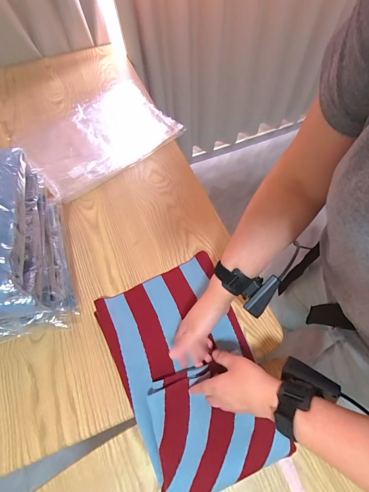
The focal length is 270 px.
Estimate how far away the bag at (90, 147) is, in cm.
75.7
